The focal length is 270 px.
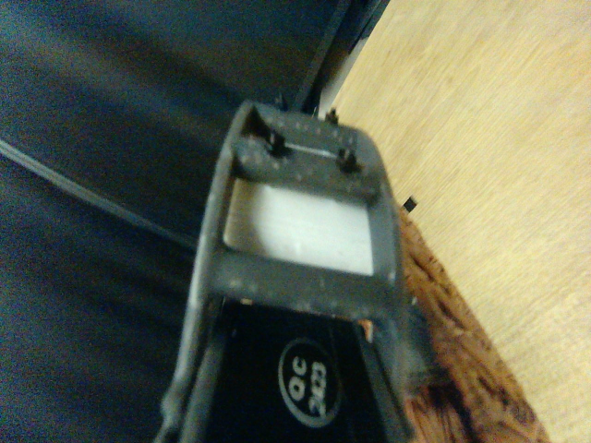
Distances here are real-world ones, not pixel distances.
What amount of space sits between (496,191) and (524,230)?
3.3cm

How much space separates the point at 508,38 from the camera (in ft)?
0.686

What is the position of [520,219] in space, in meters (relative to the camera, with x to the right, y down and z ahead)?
(0.148, 0.011, 0.160)

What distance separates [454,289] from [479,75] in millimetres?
177

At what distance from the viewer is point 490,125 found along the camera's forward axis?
0.199 meters

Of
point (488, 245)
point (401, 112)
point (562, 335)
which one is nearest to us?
point (562, 335)

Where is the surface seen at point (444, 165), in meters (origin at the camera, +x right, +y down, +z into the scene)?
(0.142, -0.029, 0.224)

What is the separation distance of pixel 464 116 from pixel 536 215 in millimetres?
105

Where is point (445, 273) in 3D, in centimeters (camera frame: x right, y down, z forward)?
(12.1, 5.2, 19.1)

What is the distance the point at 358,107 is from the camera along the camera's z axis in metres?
0.397

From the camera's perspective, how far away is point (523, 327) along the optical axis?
14.1 cm

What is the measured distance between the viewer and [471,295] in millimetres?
171

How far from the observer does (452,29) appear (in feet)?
0.893

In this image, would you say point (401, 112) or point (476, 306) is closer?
point (476, 306)

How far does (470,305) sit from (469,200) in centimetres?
7.2

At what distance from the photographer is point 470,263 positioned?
7.04 inches

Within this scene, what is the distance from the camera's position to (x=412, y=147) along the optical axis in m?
0.267

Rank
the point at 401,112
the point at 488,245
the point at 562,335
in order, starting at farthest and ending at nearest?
the point at 401,112, the point at 488,245, the point at 562,335

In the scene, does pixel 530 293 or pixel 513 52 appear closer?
pixel 530 293

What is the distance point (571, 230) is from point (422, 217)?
0.096 metres

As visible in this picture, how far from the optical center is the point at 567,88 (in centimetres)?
15.9

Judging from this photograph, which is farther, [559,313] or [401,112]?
[401,112]

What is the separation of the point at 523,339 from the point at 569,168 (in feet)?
0.319
